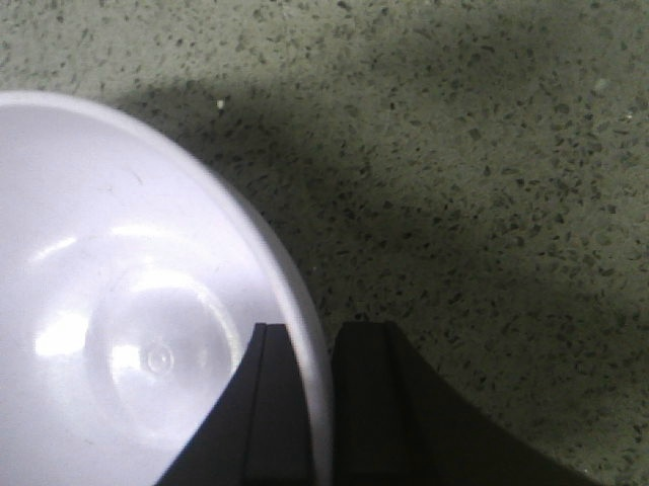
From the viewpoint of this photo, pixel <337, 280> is 16 cm away.
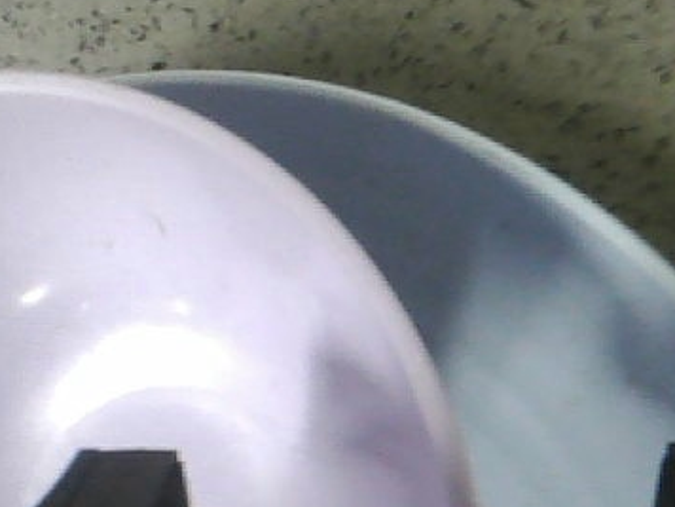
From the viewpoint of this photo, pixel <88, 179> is 15 cm away.
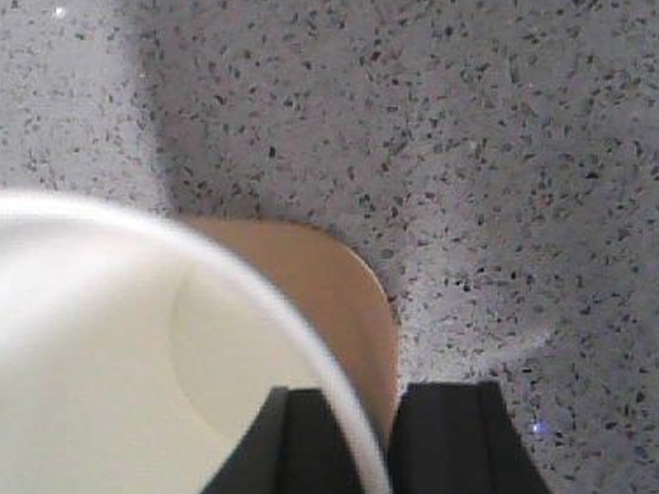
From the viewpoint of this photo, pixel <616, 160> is 20 cm away.
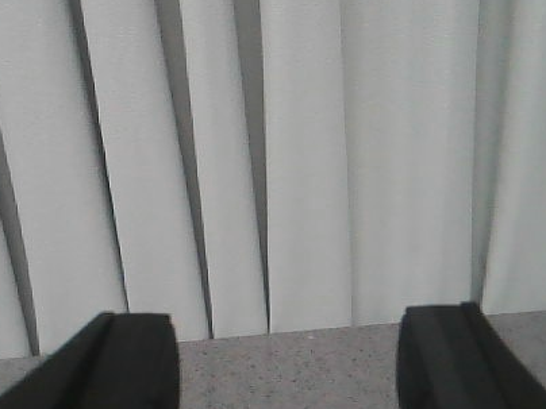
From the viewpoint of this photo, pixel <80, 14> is 60 cm away.
